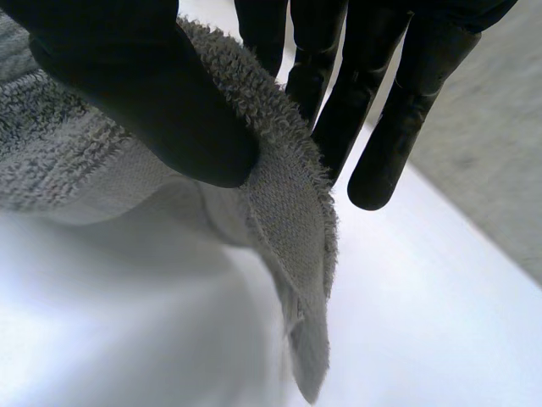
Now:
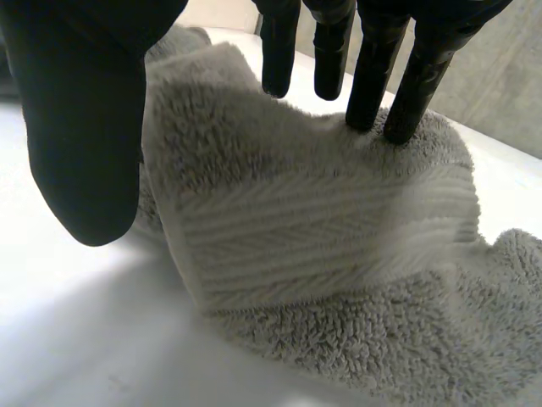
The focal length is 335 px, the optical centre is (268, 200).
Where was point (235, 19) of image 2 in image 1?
out of view
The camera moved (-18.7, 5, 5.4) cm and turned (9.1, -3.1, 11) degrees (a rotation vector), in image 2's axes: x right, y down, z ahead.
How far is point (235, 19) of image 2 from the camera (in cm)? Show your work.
Same point in image 1: out of view, so can't triangulate
Estimated depth ≈ 81.4 cm
